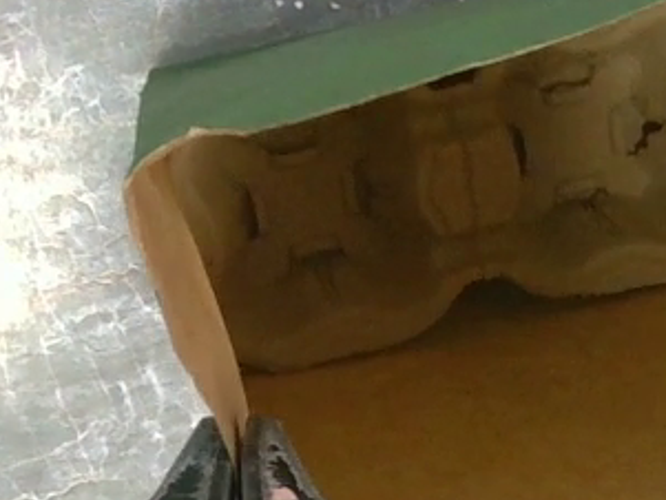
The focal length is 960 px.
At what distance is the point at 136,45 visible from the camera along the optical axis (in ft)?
1.186

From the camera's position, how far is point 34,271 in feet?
1.231

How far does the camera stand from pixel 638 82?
33.3cm

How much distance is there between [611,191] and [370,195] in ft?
0.269

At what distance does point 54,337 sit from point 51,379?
1.9 centimetres

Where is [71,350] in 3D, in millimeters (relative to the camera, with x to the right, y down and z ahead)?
(-108, 42, 386)

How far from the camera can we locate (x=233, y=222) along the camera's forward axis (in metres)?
0.344

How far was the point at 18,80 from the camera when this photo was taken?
35.7 centimetres

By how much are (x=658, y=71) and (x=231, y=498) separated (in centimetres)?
26.7

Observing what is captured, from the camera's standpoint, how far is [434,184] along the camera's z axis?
1.135 feet

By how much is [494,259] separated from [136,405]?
0.528 ft

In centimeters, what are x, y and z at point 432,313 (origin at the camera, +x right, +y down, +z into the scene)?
(3.4, 2.3, 34.1)

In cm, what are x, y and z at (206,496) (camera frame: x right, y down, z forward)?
(-1.4, 2.8, 10.6)

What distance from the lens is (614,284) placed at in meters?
0.334

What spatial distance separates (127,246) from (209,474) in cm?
27.4

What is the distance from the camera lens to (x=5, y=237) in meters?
0.370

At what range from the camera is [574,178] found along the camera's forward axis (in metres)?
0.339

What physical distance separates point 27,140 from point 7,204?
0.027 metres
